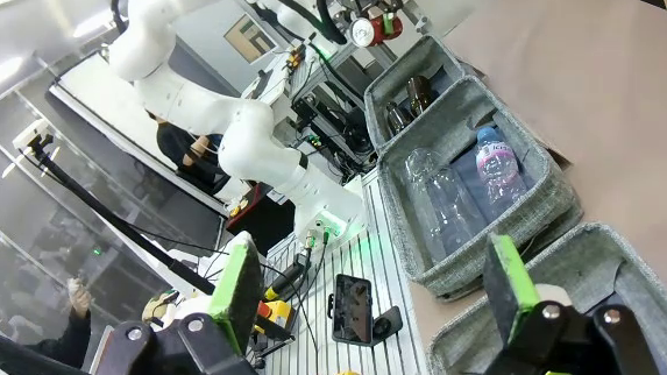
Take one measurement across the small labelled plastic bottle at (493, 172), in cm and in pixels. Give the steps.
True size ≈ 5.8 cm
Endpoints: (479, 175), (518, 168)
Apparent size = √((518 − 479)² + (175 − 168)²) = 40 px
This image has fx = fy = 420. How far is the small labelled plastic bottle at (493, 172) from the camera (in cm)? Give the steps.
Distance from the camera = focal length × true size / apparent size = 420 × 5.8 / 40 = 60.9 cm
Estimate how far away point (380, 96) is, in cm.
102.4
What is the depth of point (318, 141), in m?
2.71
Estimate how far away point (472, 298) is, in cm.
49.7
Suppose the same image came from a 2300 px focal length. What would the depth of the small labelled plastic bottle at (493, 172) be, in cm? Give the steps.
Distance from the camera = focal length × true size / apparent size = 2300 × 5.8 / 40 = 333.5 cm
